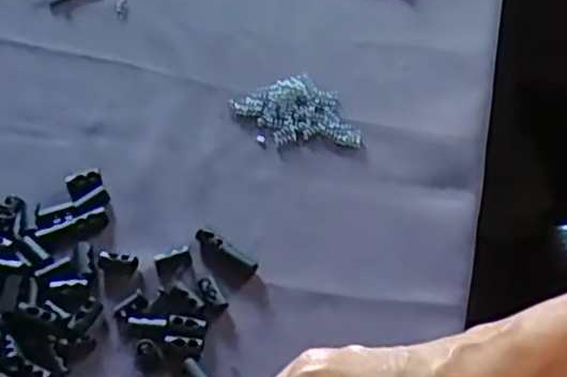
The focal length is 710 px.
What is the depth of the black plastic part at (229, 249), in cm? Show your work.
Opposite edges: (196, 232), (258, 267)
True size ≈ 3.6 cm
Apparent size = √((258 - 196)² + (267 - 232)²) = 71 px
Distance = focal length × true size / apparent size = 710 × 3.6 / 71 = 36.0 cm
